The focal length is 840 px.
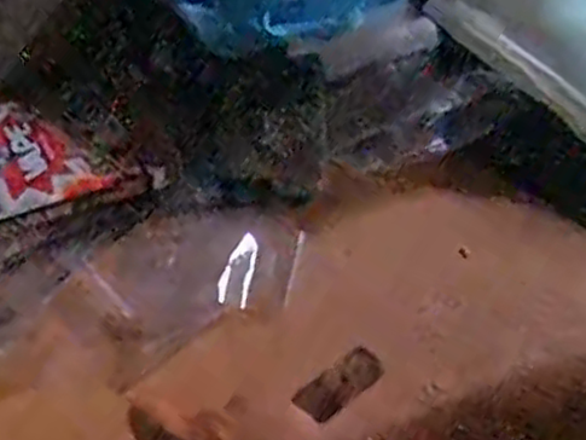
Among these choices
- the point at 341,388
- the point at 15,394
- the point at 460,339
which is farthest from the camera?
the point at 460,339

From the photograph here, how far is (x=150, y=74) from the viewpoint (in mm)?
741

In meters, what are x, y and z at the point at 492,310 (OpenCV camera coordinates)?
(0.165, 0.074, 0.696)

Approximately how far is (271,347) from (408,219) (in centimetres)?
16.2

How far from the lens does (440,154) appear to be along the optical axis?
2.466 ft

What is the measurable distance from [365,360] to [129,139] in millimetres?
325

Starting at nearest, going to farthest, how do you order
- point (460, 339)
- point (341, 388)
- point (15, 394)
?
point (341, 388)
point (15, 394)
point (460, 339)

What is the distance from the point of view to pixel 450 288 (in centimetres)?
69.8

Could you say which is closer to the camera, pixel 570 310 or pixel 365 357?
pixel 365 357

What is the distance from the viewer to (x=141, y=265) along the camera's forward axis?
676 mm

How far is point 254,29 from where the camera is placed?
0.73m

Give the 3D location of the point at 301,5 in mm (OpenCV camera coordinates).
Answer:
(7, -184, 722)

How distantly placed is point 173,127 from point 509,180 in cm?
29.9

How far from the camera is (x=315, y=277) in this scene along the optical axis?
0.68 m

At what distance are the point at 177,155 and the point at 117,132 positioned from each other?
57 mm

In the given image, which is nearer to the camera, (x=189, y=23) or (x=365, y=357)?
(x=365, y=357)

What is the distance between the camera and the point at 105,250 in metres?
0.68

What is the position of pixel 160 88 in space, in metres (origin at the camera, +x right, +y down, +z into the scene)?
(-0.116, -0.115, 0.740)

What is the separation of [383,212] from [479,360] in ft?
0.47

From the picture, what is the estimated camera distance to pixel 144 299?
26.04 inches

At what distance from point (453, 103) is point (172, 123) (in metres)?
0.25

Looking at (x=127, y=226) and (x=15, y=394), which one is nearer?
(x=15, y=394)

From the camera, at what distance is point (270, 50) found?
2.406ft
